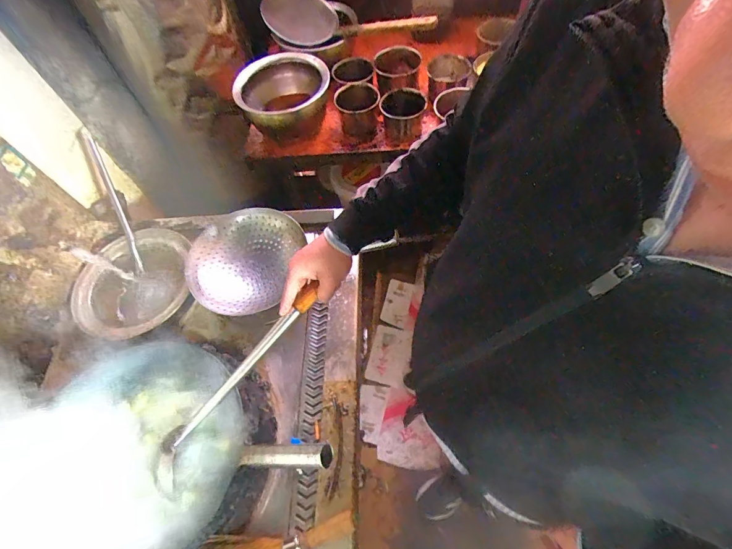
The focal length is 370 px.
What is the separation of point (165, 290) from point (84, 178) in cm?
47.7

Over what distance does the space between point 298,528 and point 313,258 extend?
520 mm

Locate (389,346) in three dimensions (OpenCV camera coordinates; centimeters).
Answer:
(10.1, 30.6, 156.6)

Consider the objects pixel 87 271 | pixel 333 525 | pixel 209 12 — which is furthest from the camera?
pixel 209 12

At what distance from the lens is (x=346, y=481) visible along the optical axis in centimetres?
67.7

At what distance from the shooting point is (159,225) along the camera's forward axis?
98.2 cm

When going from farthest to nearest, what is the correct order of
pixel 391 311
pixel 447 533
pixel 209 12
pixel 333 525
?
1. pixel 391 311
2. pixel 447 533
3. pixel 209 12
4. pixel 333 525

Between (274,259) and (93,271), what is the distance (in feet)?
1.404

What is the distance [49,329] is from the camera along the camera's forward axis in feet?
2.721

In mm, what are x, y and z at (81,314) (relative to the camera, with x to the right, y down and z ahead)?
(-675, 95, 876)

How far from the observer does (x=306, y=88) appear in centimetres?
127.1

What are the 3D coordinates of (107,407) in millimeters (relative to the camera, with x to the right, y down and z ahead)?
(-489, 252, 697)

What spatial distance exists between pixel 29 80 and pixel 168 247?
499 millimetres

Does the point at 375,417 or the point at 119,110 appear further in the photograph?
the point at 375,417

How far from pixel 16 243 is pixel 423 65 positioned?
3.919ft

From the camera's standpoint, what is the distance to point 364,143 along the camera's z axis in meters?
1.175

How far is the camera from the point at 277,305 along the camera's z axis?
850mm

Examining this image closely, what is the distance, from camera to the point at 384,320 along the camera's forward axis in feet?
5.268

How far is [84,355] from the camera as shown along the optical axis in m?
0.668

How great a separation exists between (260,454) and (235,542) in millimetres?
200

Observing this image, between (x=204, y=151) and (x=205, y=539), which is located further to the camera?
(x=204, y=151)

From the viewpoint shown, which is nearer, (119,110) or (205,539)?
(205,539)

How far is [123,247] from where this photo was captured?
93.9 centimetres
